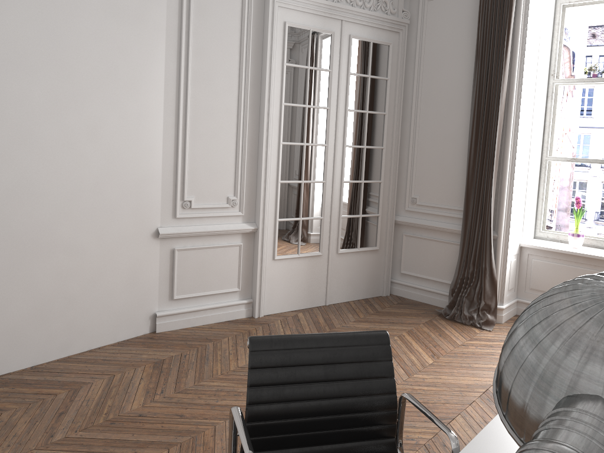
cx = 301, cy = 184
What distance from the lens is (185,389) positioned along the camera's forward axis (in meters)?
3.17

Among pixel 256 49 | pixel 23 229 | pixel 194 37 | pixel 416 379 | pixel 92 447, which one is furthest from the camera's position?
pixel 256 49

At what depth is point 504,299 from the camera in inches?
184

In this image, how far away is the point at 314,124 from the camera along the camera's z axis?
4636 mm

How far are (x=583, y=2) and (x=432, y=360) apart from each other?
11.9ft

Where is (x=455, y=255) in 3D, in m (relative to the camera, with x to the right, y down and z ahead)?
(1.46, 0.67, 4.95)

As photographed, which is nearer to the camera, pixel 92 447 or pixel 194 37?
pixel 92 447

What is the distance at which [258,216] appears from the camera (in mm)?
4406

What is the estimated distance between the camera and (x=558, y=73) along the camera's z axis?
507cm

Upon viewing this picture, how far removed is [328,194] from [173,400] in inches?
92.0

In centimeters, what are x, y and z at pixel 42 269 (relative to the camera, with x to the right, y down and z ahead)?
(-167, 55, 335)

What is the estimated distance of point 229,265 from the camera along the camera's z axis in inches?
171

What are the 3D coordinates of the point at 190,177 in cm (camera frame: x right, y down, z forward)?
(-88, -5, 409)

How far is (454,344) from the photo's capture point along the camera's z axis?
13.5 ft

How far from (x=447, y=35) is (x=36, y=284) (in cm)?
403

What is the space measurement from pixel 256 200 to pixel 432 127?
1.90 metres

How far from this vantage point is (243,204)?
14.3 ft

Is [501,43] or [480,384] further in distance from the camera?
[501,43]

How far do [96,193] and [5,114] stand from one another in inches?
30.0

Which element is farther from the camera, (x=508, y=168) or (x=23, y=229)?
(x=508, y=168)

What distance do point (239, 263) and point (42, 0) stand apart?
2.41 meters

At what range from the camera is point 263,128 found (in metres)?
4.33

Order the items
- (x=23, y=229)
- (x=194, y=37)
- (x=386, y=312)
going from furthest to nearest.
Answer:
(x=386, y=312) > (x=194, y=37) > (x=23, y=229)
